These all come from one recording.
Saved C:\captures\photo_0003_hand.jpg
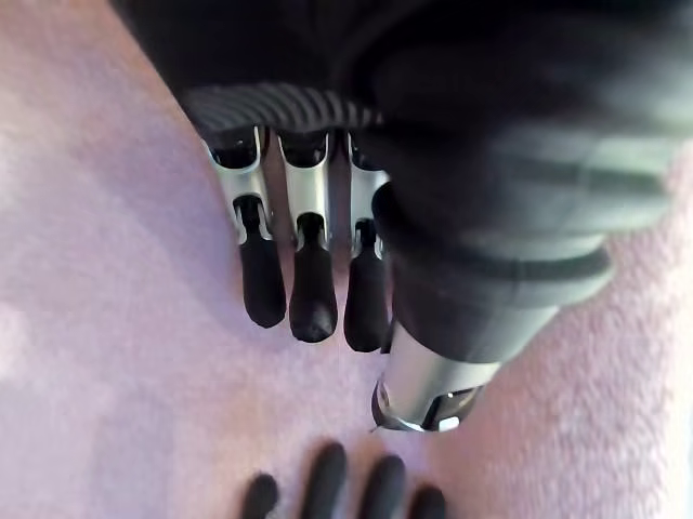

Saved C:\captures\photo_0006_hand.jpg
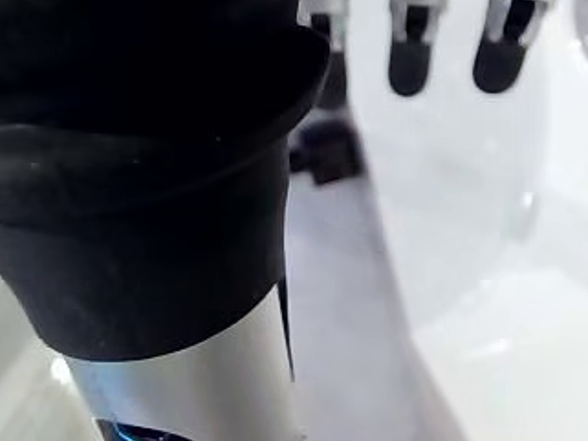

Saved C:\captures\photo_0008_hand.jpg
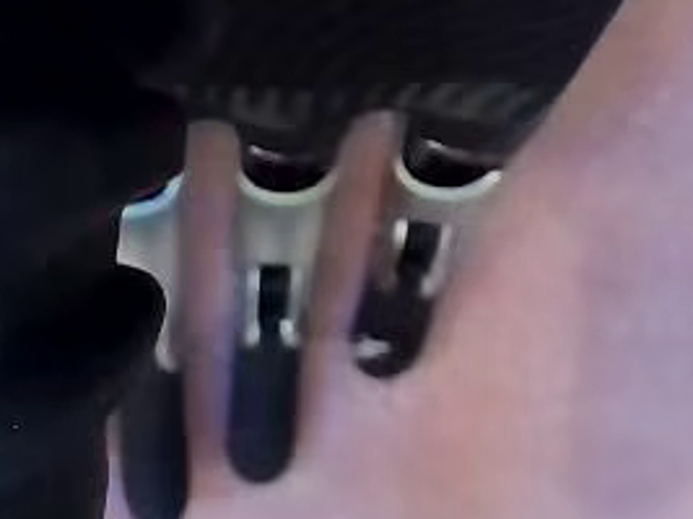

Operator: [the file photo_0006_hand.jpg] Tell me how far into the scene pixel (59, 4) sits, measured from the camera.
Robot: About 1.8 in
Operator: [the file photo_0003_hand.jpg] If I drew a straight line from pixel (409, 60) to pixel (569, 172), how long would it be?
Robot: About 1.2 in
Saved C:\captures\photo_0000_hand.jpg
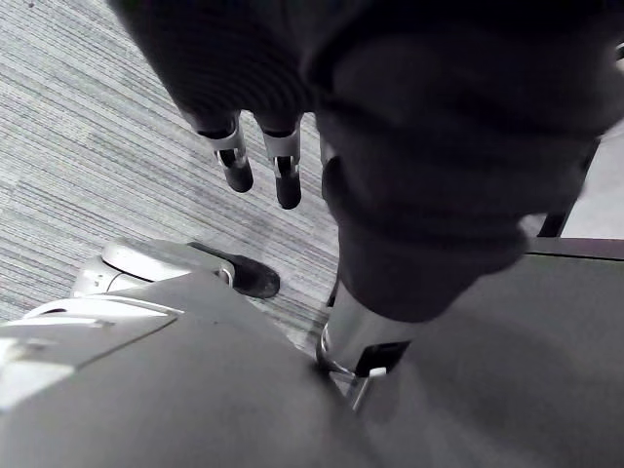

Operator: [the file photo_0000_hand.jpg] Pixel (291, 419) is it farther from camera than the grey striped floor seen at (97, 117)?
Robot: No
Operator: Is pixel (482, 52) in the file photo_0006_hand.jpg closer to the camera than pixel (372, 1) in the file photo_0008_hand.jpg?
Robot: No
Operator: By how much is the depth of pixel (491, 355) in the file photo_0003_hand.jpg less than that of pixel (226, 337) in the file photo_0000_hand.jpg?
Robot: 1.5 in
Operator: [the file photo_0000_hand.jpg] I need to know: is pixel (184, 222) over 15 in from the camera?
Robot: Yes
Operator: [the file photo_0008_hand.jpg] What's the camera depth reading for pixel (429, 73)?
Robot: About 3.4 in
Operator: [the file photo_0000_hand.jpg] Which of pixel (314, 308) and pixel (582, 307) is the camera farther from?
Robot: Pixel (314, 308)
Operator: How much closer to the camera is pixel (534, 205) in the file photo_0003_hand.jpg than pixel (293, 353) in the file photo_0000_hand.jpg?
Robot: 3.1 in
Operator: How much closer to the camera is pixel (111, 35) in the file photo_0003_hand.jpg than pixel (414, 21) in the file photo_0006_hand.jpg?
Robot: 1.5 in
